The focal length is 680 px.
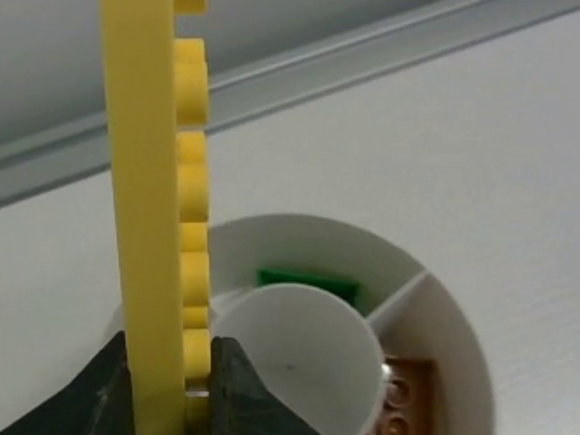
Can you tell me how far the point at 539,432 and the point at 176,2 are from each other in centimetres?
29.7

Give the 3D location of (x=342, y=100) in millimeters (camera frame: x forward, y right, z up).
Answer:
(427, 30, 70)

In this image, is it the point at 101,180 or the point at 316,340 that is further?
the point at 101,180

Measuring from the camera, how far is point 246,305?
236mm

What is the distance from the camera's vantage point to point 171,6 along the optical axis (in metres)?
0.094

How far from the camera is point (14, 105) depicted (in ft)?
1.358

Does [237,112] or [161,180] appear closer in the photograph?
[161,180]

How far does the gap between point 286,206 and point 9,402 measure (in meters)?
0.182

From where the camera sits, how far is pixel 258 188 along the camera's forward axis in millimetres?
392

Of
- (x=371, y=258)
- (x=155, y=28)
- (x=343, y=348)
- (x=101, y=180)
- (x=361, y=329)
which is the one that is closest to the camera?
(x=155, y=28)

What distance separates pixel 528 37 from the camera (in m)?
0.453

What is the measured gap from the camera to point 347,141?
41.1cm

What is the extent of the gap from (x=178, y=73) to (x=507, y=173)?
0.330 meters

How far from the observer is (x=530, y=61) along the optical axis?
17.47 inches

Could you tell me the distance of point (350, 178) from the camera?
0.398 meters

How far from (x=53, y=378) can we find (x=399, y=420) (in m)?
0.173

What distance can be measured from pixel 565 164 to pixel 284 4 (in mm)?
194

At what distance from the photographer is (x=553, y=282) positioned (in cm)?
36.9

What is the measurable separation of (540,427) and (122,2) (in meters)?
0.305

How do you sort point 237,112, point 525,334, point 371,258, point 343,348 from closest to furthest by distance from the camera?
point 343,348 → point 371,258 → point 525,334 → point 237,112

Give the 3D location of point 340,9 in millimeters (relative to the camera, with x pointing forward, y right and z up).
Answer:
(471, 32, 137)

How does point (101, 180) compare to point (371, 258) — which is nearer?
point (371, 258)

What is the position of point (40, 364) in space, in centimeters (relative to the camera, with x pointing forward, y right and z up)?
(33.5, -12.9, -7.6)
